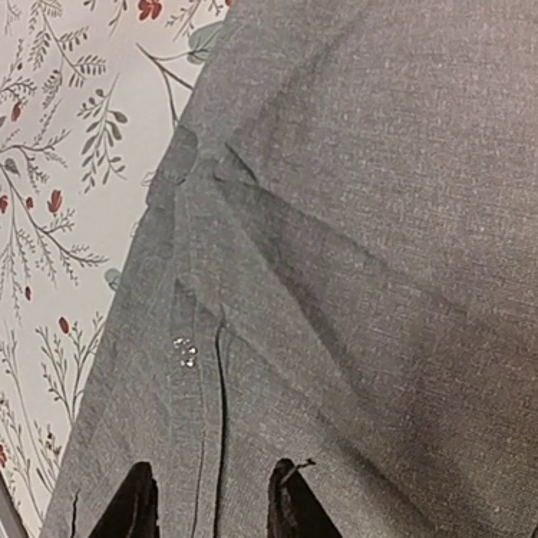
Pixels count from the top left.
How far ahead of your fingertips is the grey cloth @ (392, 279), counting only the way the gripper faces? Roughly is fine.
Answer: 5 cm
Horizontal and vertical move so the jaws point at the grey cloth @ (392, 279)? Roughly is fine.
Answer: right: 5 cm, up: 2 cm
